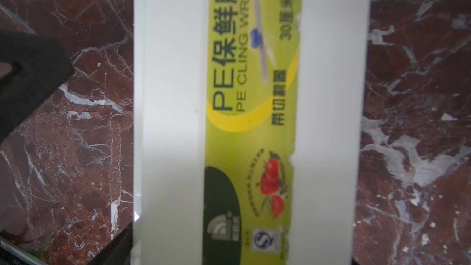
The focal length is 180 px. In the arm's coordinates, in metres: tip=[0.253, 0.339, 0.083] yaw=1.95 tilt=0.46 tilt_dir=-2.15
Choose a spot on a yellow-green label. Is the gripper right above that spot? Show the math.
Yellow-green label: at (249, 105)
Where the gripper would land: (248, 179)
Offset right in the picture: about 0.011 m
Offset up in the picture: about 0.061 m
Picture right, in the arm's axes = (cos(yaw), sin(yaw)) = (cos(1.95), sin(1.95)) = (-0.370, 0.929)
Picture up, in the arm's axes = (-sin(yaw), cos(yaw)) = (-0.929, -0.370)
Move = offset right * picture right + offset up * picture up = 0.011 * (-0.370, 0.929) + 0.061 * (-0.929, -0.370) = (-0.061, -0.012) m
Goal = tip + move = (0.253, 0.339) + (-0.061, -0.012) = (0.192, 0.327) m
Distance to move = sqrt((-0.061)^2 + (-0.012)^2) = 0.062 m
Lined up (within 0.02 m)? 0.062 >= 0.02, so no
